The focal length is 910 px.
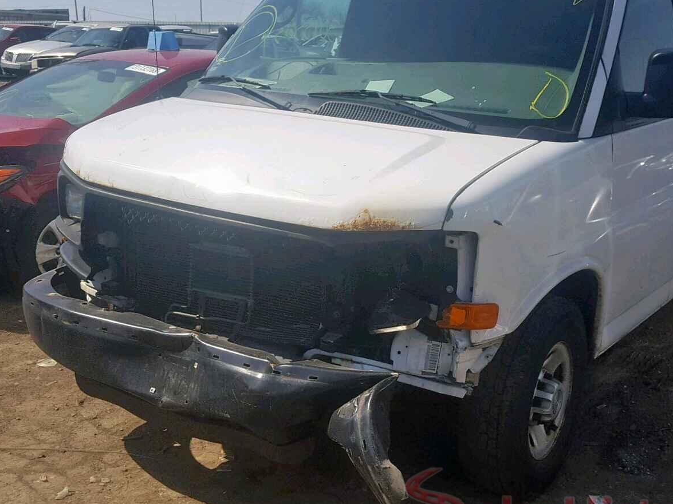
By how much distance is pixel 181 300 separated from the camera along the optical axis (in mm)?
3398

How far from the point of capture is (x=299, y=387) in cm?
290

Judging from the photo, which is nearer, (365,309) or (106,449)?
(365,309)

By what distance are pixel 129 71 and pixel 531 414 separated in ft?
14.0

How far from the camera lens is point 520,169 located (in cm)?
313

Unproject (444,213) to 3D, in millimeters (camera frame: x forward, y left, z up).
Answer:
(2877, -342, 122)

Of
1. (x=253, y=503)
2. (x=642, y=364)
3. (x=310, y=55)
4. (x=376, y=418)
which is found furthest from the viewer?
(x=642, y=364)

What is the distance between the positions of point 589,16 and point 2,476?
10.2ft

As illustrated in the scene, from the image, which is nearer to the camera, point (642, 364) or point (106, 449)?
point (106, 449)

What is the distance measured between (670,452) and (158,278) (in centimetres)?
249

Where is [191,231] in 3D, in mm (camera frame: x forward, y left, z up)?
(3321, 522, 73)

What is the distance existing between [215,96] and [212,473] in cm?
169

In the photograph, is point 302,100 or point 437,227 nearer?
point 437,227

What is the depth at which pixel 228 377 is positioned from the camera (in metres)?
3.00

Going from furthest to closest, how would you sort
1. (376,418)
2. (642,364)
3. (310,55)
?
(642,364), (310,55), (376,418)

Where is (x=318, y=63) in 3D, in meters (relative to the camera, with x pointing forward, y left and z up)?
(4.22, 0.08, 0.88)

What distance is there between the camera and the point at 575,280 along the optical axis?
11.9ft

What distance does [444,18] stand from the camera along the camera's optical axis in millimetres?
4008

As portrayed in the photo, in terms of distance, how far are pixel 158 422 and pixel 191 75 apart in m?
3.69

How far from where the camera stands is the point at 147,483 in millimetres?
3792

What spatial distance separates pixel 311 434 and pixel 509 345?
2.52ft

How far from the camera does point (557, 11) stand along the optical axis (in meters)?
3.83

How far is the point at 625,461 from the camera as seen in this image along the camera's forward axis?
161 inches
